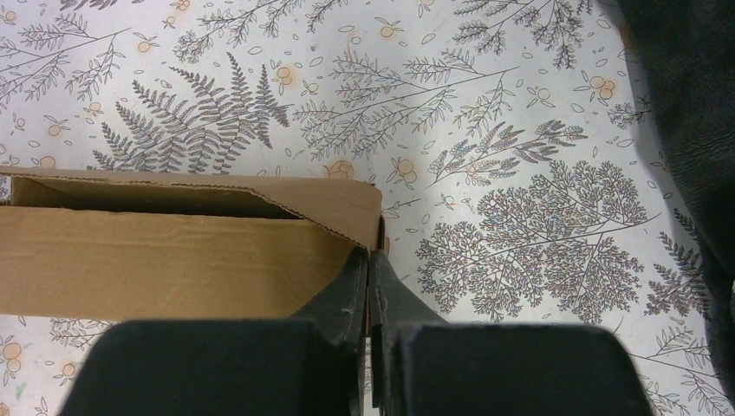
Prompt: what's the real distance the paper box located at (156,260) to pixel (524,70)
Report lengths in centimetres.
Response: Around 24.9 centimetres, point to point.

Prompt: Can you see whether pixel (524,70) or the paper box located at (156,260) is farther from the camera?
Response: Pixel (524,70).

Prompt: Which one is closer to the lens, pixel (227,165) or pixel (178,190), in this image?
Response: The closer one is pixel (178,190).

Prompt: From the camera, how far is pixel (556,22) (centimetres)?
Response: About 25.7 centimetres.

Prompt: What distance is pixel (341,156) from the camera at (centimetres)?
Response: 25.7 centimetres, roughly.

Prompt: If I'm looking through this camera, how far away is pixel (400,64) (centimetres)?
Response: The depth is 26.0 centimetres.

